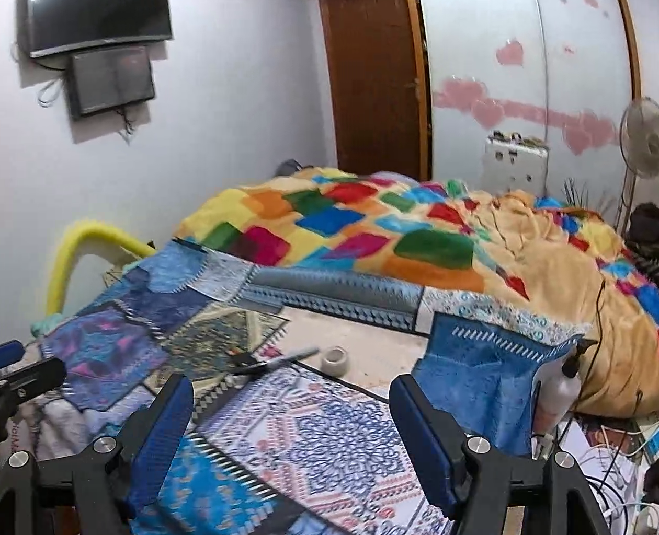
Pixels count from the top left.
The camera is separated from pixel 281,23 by 194.5 centimeters.
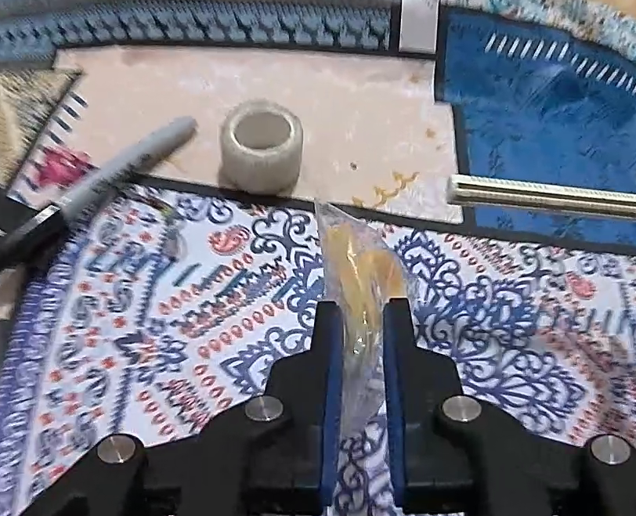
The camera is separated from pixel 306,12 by 30.4 centimeters.
